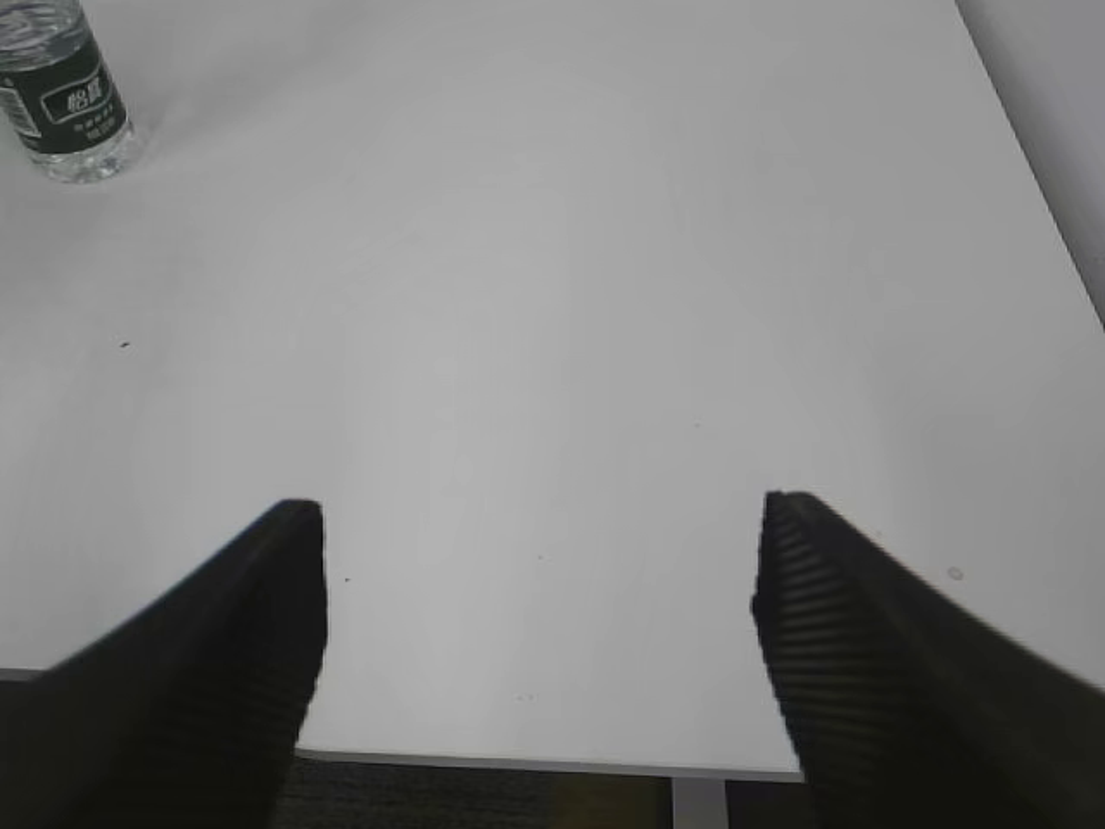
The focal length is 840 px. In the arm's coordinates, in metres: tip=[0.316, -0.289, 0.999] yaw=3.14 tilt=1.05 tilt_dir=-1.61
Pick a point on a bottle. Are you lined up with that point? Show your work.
Bottle: at (63, 90)
Where the gripper would land if lowered straight down: (501, 828)
Offset right in the picture ≈ -0.232 m
Offset up in the picture ≈ 0.334 m
Picture right, in the arm's axes = (cos(yaw), sin(yaw)) = (cos(3.14), sin(3.14)) = (-1.000, 0.002)
Picture up, in the arm's axes = (-sin(yaw), cos(yaw)) = (-0.002, -1.000)
Move = offset right * picture right + offset up * picture up = -0.232 * (-1.000, 0.002) + 0.334 * (-0.002, -1.000) = (0.231, -0.334) m
Goal = tip + move = (0.316, -0.289) + (0.231, -0.334) = (0.547, -0.623) m
Distance to move = sqrt(0.231^2 + (-0.334)^2) = 0.406 m
Lined up (within 0.02 m)? 0.406 >= 0.02, so no
